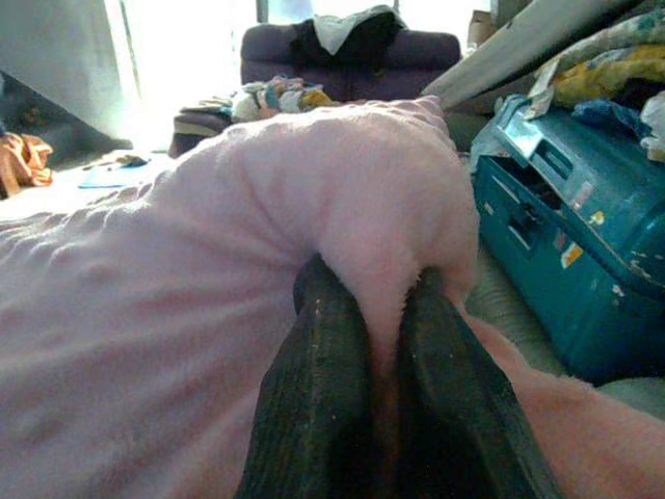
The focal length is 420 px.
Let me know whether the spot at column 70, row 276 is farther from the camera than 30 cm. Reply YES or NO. NO
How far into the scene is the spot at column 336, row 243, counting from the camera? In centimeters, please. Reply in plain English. The spot at column 336, row 243 lies at roughly 8.0 cm from the camera.
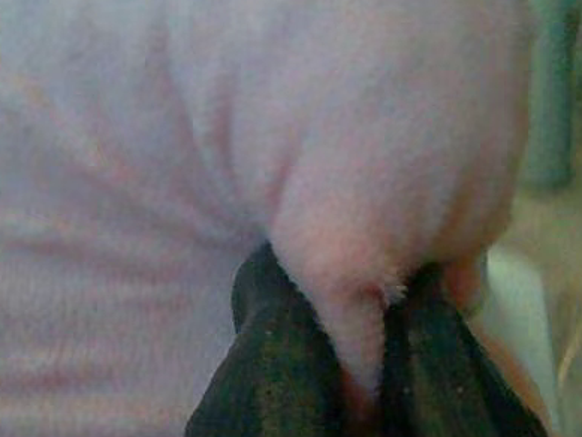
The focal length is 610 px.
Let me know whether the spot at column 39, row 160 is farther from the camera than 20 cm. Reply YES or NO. NO
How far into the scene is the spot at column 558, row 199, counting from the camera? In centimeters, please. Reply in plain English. The spot at column 558, row 199 lies at roughly 86.9 cm from the camera.
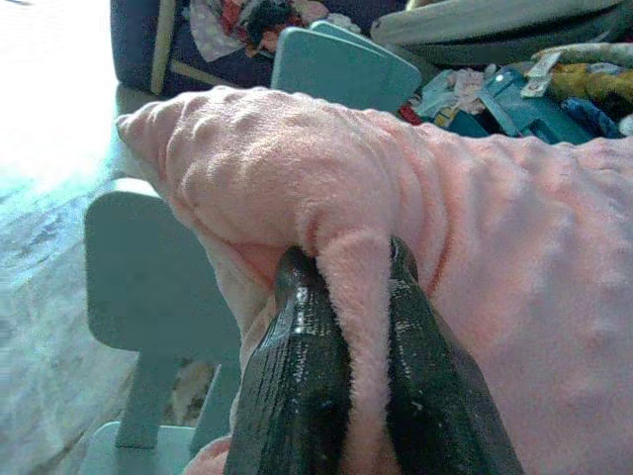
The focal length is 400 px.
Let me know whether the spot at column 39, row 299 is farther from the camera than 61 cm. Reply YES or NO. YES
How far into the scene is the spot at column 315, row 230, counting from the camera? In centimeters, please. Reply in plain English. The spot at column 315, row 230 lies at roughly 7.9 cm from the camera.
